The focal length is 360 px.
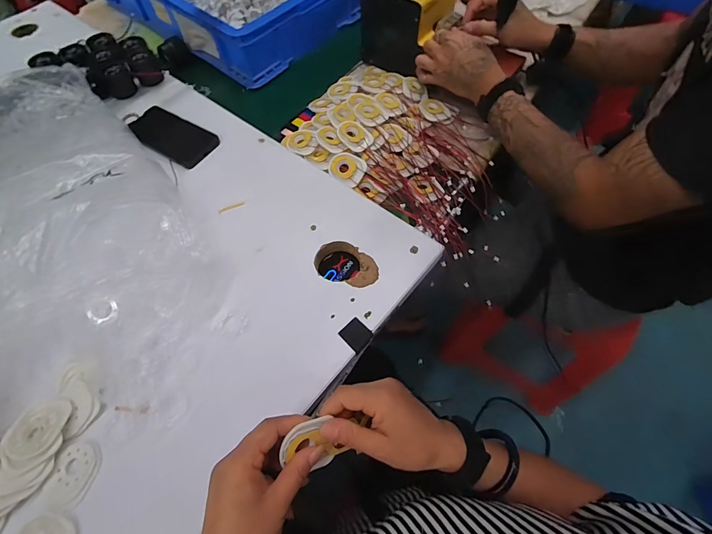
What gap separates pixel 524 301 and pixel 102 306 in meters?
0.656

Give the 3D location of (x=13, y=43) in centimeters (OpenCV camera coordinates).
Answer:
(-79.2, -51.6, 81.7)

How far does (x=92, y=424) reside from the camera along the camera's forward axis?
395mm

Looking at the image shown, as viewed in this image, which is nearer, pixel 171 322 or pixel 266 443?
pixel 266 443

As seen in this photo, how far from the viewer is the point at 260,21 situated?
25.85 inches

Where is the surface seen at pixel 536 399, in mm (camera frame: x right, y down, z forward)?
(499, 365, 1008)

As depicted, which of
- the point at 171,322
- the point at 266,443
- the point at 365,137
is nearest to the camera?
the point at 266,443

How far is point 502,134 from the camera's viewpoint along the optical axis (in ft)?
1.770

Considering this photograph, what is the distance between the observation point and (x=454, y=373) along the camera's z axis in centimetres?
107.5

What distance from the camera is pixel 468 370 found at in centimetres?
107.0

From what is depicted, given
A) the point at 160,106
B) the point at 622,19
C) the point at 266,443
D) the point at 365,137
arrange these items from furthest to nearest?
the point at 622,19, the point at 160,106, the point at 365,137, the point at 266,443

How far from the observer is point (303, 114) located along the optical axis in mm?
664

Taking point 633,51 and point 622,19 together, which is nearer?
point 633,51

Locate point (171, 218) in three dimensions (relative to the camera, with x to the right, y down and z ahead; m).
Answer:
(-0.244, -0.064, 0.472)

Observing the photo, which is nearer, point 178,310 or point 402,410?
point 402,410

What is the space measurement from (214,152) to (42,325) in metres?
0.335

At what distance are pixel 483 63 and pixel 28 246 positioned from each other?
662 mm

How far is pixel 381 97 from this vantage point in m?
0.635

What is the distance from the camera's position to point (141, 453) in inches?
15.16

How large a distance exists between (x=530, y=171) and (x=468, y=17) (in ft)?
1.122

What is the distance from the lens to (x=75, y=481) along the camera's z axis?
375mm

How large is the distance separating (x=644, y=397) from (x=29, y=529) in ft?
4.315

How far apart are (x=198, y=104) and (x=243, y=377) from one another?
0.497 metres
